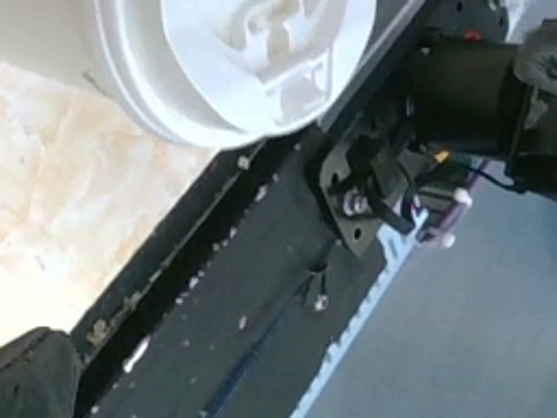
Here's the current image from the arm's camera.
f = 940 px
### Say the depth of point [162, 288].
40.0 centimetres

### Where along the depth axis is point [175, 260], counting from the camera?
40.3 centimetres

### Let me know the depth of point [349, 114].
46.9 centimetres

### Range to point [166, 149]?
38.1 centimetres

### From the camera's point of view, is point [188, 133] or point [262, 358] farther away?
point [262, 358]

